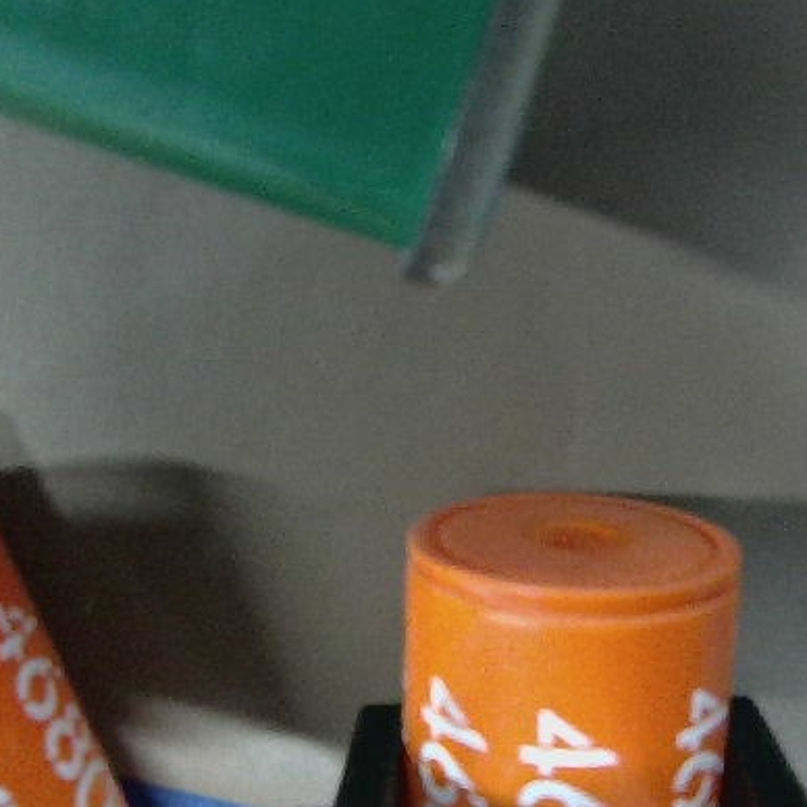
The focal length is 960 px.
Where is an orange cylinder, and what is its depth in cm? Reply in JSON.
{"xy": [575, 616], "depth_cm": 11.8}
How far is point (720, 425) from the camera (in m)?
0.159
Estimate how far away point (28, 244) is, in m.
0.141
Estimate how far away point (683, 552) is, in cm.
13.6
